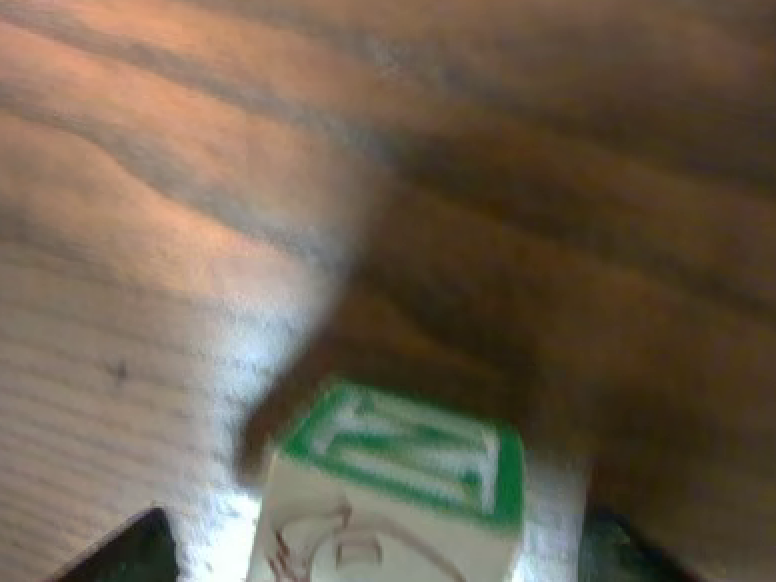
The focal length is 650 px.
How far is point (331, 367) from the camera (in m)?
0.10
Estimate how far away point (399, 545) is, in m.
0.07
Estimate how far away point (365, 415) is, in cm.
9.0
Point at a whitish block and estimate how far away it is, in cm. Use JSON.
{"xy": [395, 497], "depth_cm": 7.2}
